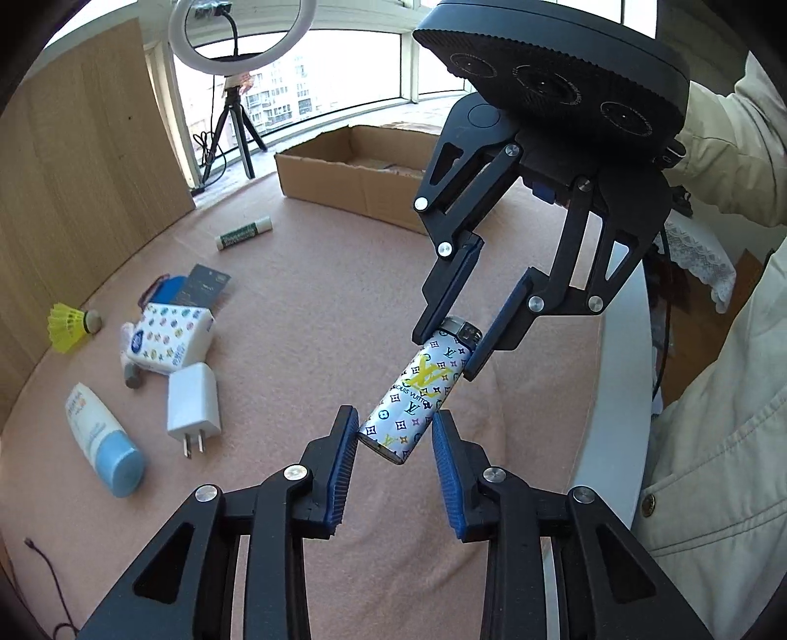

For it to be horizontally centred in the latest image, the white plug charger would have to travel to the right.
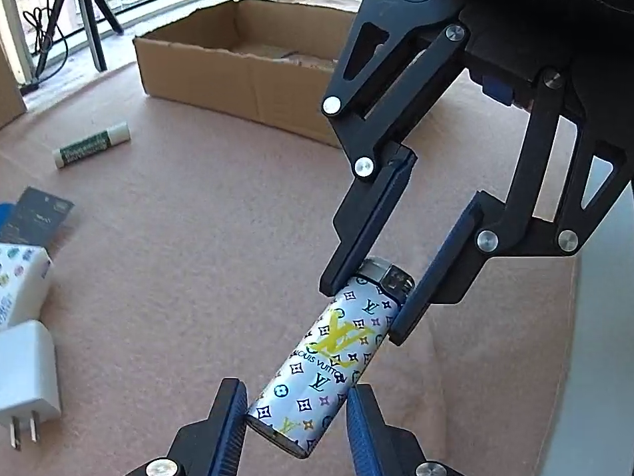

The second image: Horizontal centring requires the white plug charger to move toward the right.
